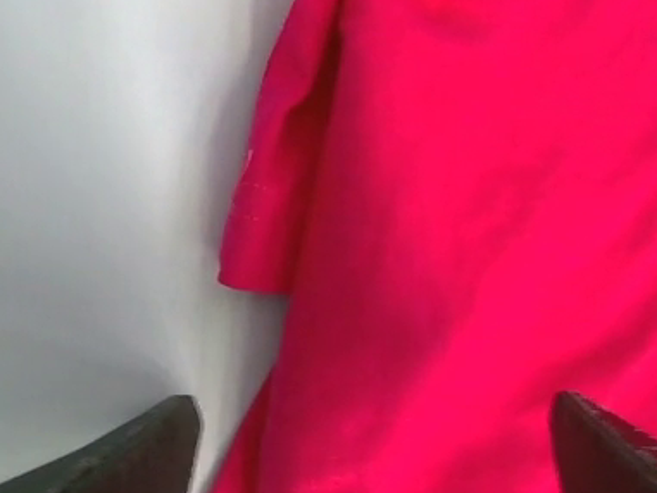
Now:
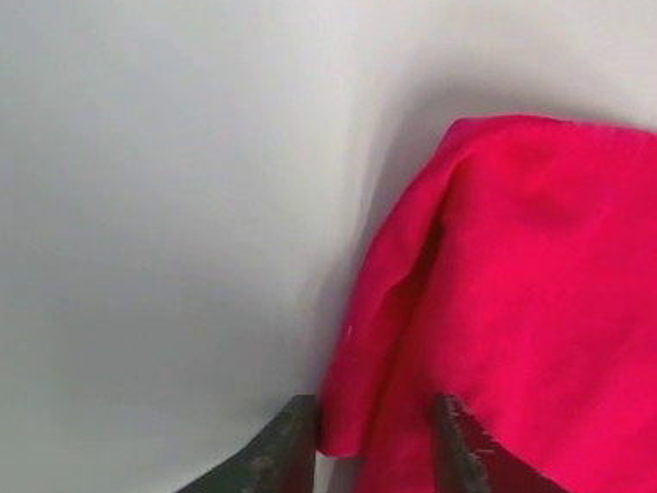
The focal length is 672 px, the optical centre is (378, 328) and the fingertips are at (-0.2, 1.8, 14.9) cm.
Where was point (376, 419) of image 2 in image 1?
[292, 255]
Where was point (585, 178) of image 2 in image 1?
out of view
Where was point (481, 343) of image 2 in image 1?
[395, 167]
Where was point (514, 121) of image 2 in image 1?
out of view
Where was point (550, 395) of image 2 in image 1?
[476, 229]
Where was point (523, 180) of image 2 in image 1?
out of view
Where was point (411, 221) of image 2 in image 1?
[305, 32]
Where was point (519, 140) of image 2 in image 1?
out of view
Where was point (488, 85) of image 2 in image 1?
out of view
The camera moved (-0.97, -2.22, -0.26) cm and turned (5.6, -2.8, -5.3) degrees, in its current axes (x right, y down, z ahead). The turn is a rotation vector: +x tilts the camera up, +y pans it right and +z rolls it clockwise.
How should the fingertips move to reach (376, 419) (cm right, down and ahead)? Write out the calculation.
In image 1: (292, 255)
Lens distortion: small
With the camera's turn undone = (292, 255) rotated by (-5.6, 2.8, 5.3) degrees = (330, 315)
Disparity in y = 315 − 419 = -104 px
Pixels from centre = 315 − 328 = -13 px
Depth = (focal length × move down − pixels from centre × move ahead) ÷ disparity = (672 × (-2.22) − (-13) × (-0.26)) ÷ (-104) = (-1491.84 − 3.38) ÷ (-104) = -1495.22 ÷ (-104) = 14.4 cm
Right of the camera = (x − centre x) × depth ÷ focal length = (376 − 378) × 14.4 ÷ 672 = 0.0 cm
Down from the camera = (y − centre y) × depth ÷ focal length = (419 − 328) × 14.4 ÷ 672 = 2.0 cm
From the fingertips = (right, down, depth) − fingertips = (0.0, 2.0, 14.4) − (-0.2, 1.8, 14.9) = (0.2, 0.2, -0.5) cm
Between the fingers? yes
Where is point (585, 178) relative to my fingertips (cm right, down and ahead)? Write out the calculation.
In image 1: out of view, so can't triangulate
Depth ≈ 16.3 cm
Right of the camera = (x − centre x) × depth ÷ focal length = (585 − 378) × 16.3 ÷ 672 = 5.0 cm
Down from the camera = (y − centre y) × depth ÷ focal length = (178 − 328) × 16.3 ÷ 672 = -3.6 cm
From the fingertips = (right, down, depth) − fingertips = (5.0, -3.6, 16.3) − (-0.2, 1.8, 14.9) = (5.2, -5.4, 1.4) cm
Between the fingers? no
